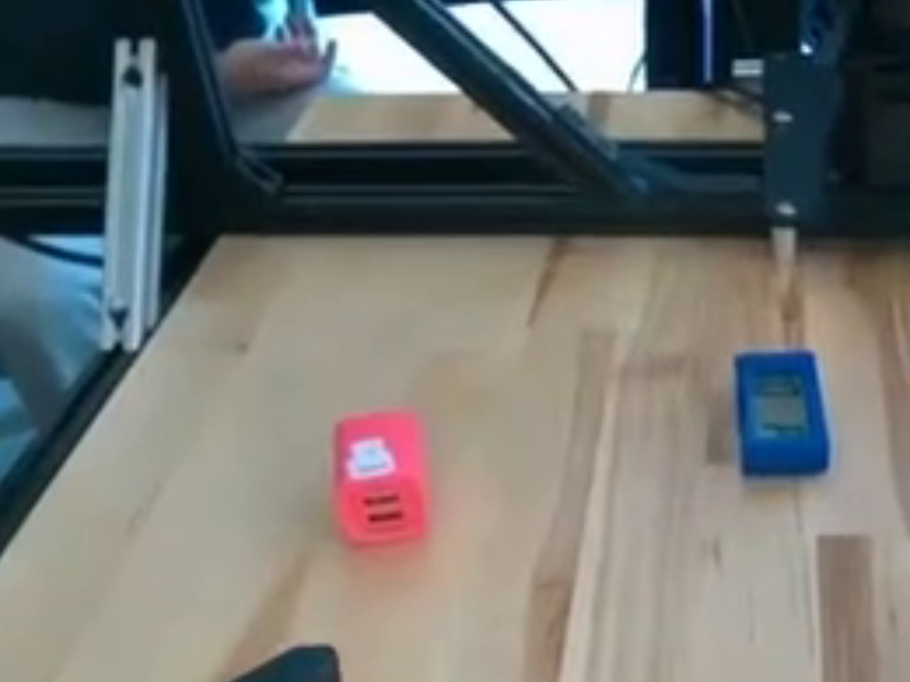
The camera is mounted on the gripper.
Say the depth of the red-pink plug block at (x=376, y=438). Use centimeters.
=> 43.8
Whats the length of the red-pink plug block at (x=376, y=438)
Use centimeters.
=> 5.1
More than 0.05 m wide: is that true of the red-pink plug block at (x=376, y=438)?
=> Nope.
